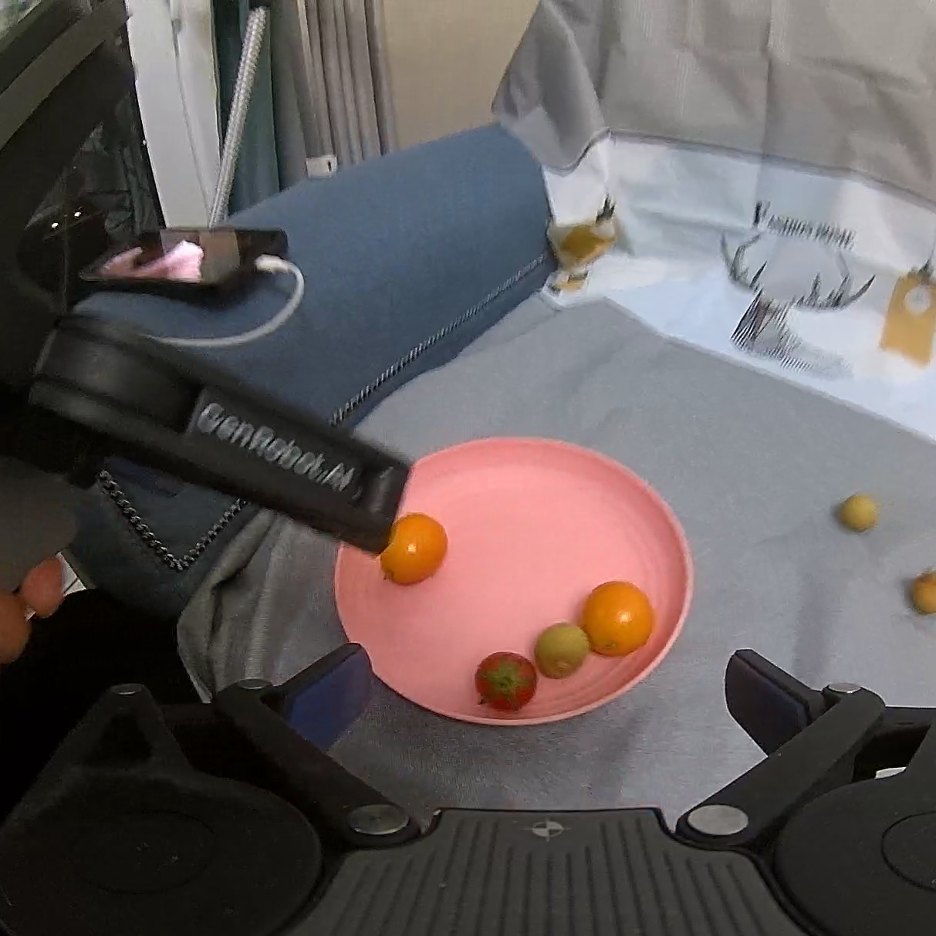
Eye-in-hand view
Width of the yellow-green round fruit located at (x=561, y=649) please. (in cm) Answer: 3.0
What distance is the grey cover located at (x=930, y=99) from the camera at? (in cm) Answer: 38.5
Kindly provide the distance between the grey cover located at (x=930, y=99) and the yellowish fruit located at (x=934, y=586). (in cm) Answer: 51.4
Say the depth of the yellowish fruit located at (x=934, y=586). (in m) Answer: 0.314
